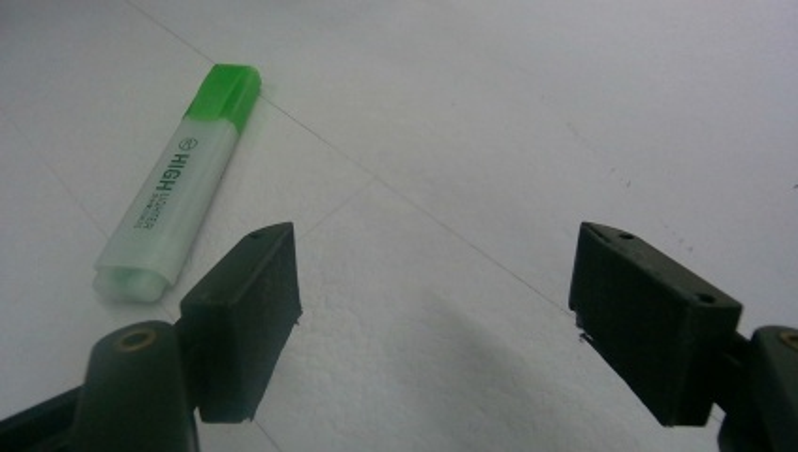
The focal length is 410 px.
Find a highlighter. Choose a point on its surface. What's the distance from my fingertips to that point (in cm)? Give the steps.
Where the fingertips would meet: at (430, 249), depth ≈ 11.2 cm
Highlighter: at (179, 202), depth ≈ 14.9 cm
Ahead = object depth − fingertip depth = 14.9 − 11.2 = 3.7 cm
Right of the fingertips ≈ -8.8 cm
Down from the fingertips ≈ -1.5 cm
Distance = √(ahead² + right² + down²) = √(3.7² + (-8.8)² + (-1.5)²) = 9.7 cm
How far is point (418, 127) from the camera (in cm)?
19.5
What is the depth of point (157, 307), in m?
0.142
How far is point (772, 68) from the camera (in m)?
0.227
